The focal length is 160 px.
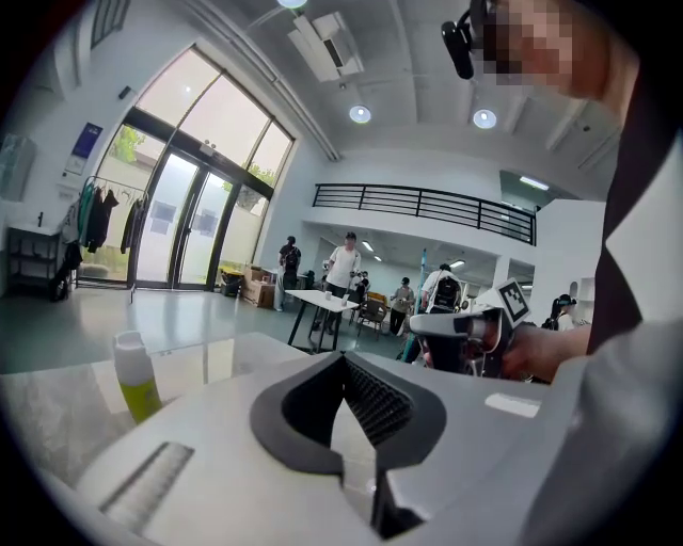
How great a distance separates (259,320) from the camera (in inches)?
97.41

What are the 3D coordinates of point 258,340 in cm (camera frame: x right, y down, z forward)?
(-36.9, 30.9, 65.0)

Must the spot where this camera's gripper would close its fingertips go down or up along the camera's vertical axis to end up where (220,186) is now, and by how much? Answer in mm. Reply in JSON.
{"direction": "up", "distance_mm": 1769}

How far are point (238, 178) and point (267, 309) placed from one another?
2828mm

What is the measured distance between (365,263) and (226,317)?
6077 mm

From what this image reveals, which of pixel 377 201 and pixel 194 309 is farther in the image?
pixel 377 201

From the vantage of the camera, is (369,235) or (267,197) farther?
(369,235)

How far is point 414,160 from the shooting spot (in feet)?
11.90

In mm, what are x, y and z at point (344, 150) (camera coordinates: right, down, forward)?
(113, -3971, 4523)

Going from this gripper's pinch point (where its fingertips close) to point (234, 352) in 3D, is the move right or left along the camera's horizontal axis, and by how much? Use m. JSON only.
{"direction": "left", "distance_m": 0.408}

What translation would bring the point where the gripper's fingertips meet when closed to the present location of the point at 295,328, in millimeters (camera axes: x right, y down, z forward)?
(-554, 626, 1721)

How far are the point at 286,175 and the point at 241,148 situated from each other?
1.26 metres

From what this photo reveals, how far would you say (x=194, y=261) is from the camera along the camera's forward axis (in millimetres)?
2476

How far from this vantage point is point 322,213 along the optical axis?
4.41 m

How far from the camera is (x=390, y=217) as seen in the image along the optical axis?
369.1cm

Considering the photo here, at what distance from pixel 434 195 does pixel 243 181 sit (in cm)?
442.3

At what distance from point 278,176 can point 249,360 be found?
447.6 cm

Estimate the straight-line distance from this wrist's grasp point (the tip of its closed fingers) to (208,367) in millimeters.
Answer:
556

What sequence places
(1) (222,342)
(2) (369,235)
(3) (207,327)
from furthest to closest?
(2) (369,235) → (3) (207,327) → (1) (222,342)

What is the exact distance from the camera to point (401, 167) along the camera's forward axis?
375.9cm

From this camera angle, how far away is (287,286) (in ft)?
10.57

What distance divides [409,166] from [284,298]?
456.3cm

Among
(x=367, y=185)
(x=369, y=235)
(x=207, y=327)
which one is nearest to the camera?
(x=207, y=327)

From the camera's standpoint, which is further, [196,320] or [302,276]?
[302,276]

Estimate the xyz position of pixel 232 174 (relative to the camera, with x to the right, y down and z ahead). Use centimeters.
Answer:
(-220.6, -199.9, 261.2)

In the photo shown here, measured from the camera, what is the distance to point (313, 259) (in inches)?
220.00

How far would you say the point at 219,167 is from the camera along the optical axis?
2.33 meters
